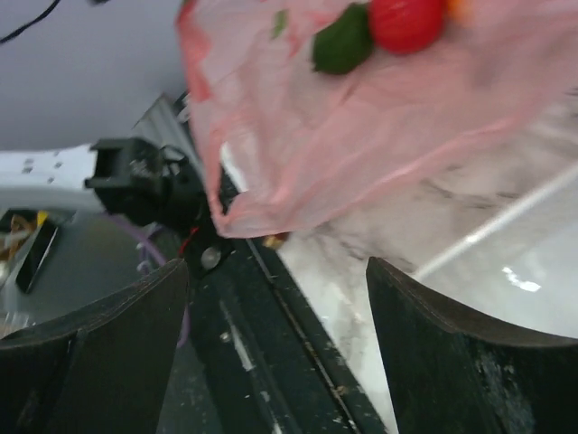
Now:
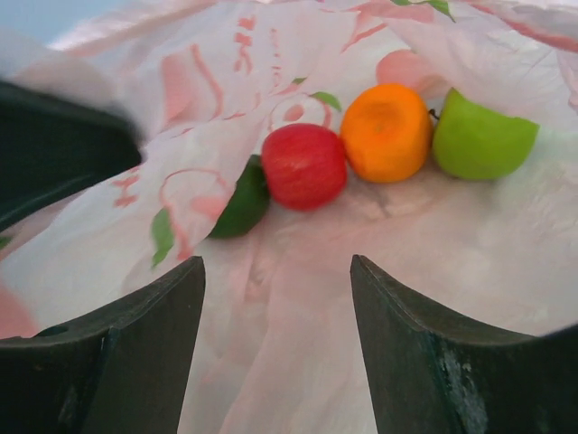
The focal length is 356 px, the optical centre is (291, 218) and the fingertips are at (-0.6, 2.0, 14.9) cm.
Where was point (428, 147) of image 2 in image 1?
out of view
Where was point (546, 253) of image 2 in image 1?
out of view
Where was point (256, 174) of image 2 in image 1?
[363, 17]
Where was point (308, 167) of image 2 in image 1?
[405, 5]
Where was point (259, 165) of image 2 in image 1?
[367, 9]
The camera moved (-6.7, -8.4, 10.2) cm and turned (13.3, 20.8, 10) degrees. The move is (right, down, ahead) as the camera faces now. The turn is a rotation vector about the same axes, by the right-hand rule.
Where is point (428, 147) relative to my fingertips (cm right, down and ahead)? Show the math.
Same point in image 1: out of view, so can't triangulate
Depth ≈ 30.6 cm
Right of the camera ≈ 11.9 cm
Down from the camera ≈ -6.2 cm
Offset = (right, down, depth) - fingertips = (11.9, -6.2, 30.6) - (-0.6, 2.0, 14.9) = (12.5, -8.2, 15.7) cm
Is that point where the fingertips would close? no
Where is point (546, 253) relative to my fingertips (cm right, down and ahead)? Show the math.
Same point in image 1: out of view, so can't triangulate
Depth ≈ 26.6 cm
Right of the camera ≈ 19.4 cm
Down from the camera ≈ 2.6 cm
Offset = (right, down, depth) - fingertips = (19.4, 2.6, 26.6) - (-0.6, 2.0, 14.9) = (20.0, 0.6, 11.7) cm
Is that point where the fingertips would close? no
